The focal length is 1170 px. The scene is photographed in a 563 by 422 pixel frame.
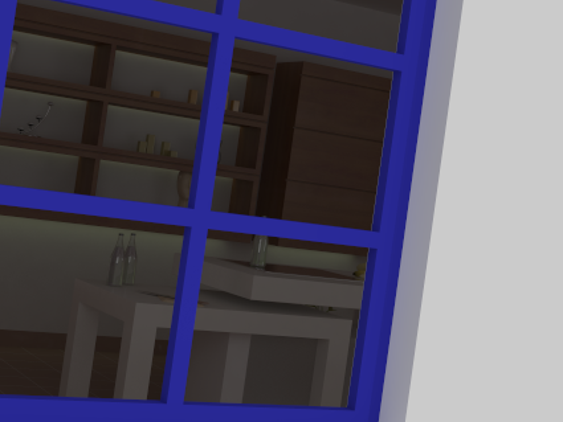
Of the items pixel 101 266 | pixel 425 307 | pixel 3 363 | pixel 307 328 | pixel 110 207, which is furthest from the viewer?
pixel 101 266

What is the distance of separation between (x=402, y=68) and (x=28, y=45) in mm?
5111

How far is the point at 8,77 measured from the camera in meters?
6.61

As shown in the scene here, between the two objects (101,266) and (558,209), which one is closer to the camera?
(558,209)

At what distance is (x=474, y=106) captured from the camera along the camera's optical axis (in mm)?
2179

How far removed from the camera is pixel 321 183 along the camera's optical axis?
25.1 ft

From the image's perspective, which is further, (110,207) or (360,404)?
(360,404)

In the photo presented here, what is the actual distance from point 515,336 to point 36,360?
4.89 metres

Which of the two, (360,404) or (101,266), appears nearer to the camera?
(360,404)

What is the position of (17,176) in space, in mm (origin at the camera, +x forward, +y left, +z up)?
(6988, 1564, 206)

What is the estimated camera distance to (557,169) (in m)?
2.29

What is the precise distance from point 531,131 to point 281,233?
0.54 m

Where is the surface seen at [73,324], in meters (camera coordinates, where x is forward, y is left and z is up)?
(5.19, 0.91, -0.50)

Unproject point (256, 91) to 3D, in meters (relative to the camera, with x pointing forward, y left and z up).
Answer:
(7.51, 0.16, 0.77)

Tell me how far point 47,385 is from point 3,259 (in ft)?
4.13

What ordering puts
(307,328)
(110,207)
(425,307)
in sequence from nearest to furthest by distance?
(110,207)
(425,307)
(307,328)

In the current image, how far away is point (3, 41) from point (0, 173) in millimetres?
5246

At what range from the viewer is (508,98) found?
2215mm

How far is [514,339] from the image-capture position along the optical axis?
2269 millimetres

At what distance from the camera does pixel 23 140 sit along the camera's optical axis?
670 centimetres

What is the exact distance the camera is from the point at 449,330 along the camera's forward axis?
2194 mm

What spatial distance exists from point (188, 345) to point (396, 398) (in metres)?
0.42

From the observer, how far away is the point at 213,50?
202cm
